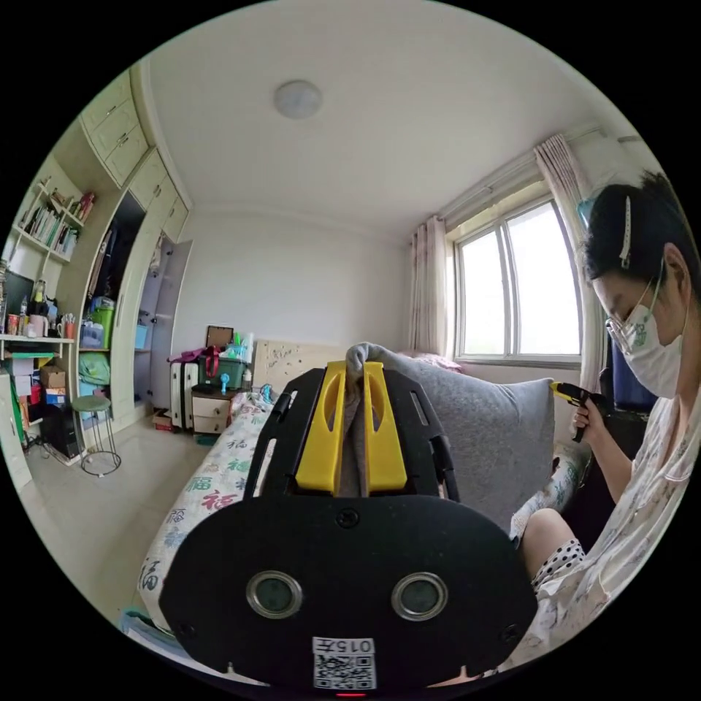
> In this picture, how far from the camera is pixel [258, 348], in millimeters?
2177 mm
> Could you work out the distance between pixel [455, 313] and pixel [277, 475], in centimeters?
255.1 cm
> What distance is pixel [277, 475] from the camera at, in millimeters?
61 mm
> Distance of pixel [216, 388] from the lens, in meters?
1.768 m
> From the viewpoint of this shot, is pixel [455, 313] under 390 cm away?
yes
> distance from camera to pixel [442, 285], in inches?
84.1 in
